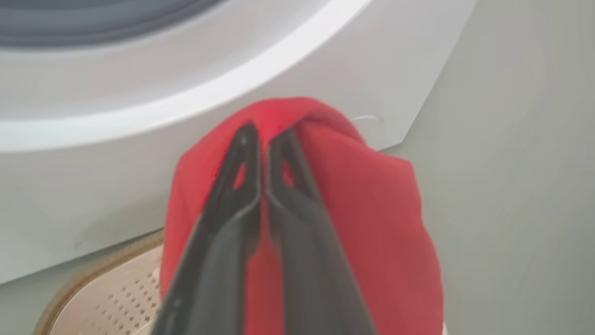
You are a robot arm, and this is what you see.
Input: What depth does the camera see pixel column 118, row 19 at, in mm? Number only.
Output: 266
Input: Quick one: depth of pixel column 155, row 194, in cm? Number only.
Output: 43.6
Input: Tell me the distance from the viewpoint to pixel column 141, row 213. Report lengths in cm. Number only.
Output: 45.9
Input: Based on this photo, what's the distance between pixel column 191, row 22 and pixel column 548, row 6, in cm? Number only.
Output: 73.8
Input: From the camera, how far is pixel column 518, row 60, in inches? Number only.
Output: 26.7
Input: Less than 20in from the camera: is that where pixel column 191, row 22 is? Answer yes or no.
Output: yes
